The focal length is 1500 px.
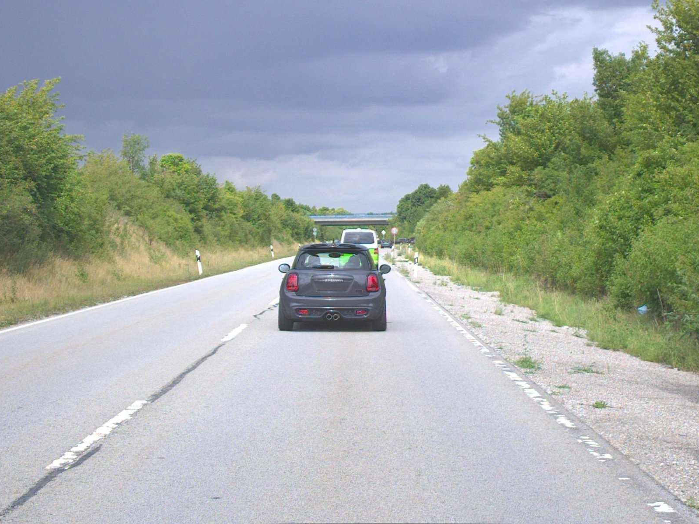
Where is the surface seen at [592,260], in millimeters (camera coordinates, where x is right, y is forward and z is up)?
(5723, 35200, 22)

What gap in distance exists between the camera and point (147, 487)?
29.5 ft

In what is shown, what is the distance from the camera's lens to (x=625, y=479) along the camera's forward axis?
370 inches

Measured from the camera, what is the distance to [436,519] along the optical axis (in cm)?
800

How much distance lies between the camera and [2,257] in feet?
134

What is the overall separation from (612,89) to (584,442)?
142ft

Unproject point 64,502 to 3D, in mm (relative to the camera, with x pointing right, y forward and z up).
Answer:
(-1606, 8476, -1347)

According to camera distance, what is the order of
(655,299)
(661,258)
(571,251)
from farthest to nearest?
(571,251), (655,299), (661,258)

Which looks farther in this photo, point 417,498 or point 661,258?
point 661,258

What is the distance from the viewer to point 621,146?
51.3 metres

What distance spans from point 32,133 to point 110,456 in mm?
35720

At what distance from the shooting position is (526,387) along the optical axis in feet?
49.4

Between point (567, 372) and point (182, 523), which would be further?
point (567, 372)

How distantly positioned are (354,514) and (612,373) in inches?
405

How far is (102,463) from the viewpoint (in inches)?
391

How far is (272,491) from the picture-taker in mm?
8929

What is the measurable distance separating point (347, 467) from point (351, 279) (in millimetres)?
13093

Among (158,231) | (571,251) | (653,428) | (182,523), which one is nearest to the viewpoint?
(182,523)

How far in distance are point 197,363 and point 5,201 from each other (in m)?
24.9

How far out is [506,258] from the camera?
58.8 metres

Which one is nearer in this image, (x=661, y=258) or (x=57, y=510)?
(x=57, y=510)

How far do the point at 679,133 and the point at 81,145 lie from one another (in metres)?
20.5

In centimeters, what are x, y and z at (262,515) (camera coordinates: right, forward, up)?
(-47, 811, -136)
